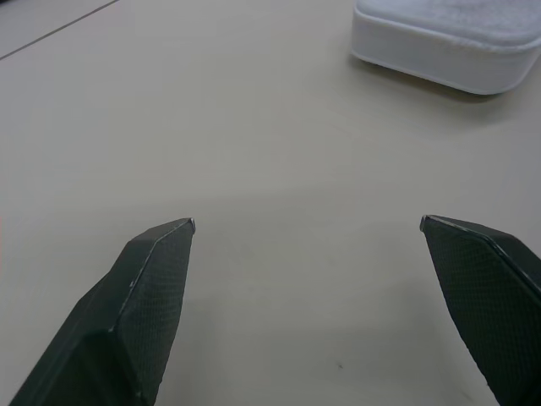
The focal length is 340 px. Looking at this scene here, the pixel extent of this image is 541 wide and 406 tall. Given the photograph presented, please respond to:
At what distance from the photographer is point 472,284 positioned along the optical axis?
7.5 centimetres

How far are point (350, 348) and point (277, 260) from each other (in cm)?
3.7

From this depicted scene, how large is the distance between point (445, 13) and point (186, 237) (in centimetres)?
13.8

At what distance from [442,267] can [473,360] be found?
0.023 metres

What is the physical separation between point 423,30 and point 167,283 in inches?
5.63

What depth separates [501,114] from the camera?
14.9 centimetres

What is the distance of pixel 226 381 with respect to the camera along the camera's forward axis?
9.5cm

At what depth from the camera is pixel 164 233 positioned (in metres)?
0.080

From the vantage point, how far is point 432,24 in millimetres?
138

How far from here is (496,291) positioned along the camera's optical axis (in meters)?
0.067

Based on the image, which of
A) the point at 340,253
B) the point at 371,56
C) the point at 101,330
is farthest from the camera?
the point at 371,56

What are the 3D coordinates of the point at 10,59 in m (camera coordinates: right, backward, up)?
(-0.192, -0.243, 0.107)

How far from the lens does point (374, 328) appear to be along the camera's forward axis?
0.099 metres

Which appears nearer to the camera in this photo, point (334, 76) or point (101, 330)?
point (101, 330)

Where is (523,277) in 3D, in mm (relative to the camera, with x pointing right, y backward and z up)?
(47, -61, -14)

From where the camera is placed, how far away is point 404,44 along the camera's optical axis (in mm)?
149

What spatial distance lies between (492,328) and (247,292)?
0.229 feet

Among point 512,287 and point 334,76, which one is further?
point 334,76

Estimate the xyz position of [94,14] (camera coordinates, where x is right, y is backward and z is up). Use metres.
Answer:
(-0.140, -0.262, 0.151)

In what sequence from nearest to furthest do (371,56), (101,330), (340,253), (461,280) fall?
(101,330)
(461,280)
(340,253)
(371,56)

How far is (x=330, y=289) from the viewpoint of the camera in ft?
0.359

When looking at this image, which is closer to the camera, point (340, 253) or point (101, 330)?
point (101, 330)
